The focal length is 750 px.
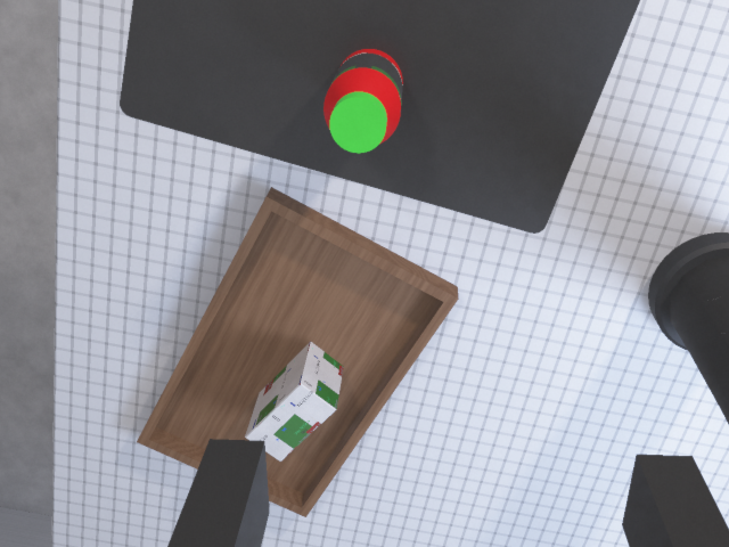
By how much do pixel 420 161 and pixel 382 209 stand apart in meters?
0.04

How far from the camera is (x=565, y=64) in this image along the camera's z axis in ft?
1.57

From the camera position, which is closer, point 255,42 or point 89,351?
point 255,42

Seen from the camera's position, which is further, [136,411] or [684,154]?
[136,411]

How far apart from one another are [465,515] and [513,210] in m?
0.28

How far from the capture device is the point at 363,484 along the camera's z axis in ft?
2.11

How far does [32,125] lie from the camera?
1.36m

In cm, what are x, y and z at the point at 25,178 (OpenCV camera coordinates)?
(-62.3, -17.5, 140.9)

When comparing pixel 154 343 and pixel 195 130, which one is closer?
pixel 195 130

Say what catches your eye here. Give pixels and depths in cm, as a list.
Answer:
- box (296, 401): 53.5 cm
- bottle (365, 100): 39.2 cm
- tray (275, 318): 57.3 cm

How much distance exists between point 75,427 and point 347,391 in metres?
0.23

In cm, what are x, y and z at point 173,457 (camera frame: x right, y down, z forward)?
(-15.5, 14.9, 61.7)

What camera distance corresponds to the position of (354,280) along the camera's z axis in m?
0.55

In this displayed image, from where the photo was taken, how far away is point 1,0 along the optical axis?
1.27m

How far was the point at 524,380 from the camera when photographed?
586 mm

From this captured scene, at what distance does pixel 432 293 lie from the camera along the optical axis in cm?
53.6

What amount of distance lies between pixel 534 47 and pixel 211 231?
10.13 inches

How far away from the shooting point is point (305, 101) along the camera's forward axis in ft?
1.65
